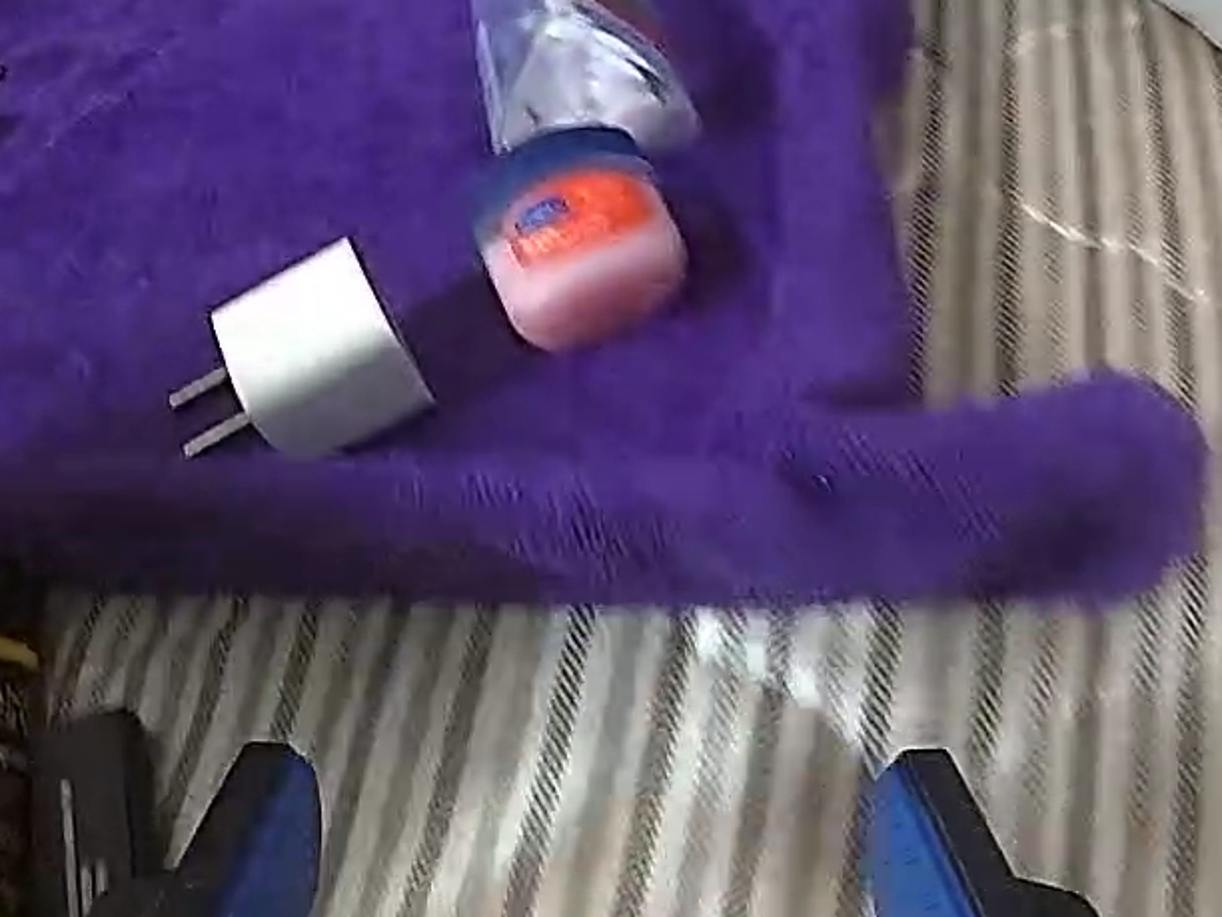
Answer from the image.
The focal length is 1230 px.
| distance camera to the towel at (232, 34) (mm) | 301 |
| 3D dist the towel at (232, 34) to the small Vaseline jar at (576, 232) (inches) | 5.9 |
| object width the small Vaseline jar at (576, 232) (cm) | 3.3 |
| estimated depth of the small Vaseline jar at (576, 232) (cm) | 20.9 |
